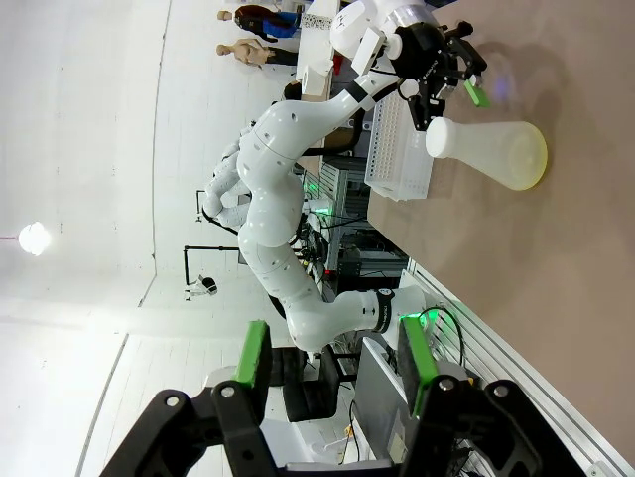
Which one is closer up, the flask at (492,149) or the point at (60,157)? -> flask at (492,149)
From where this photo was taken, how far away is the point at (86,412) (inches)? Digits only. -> 96.6
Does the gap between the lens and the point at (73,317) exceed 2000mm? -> Yes.
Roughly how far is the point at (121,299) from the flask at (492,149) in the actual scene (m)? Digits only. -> 4.953
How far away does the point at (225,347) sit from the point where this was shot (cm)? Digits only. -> 383.8
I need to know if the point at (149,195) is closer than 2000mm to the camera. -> No.
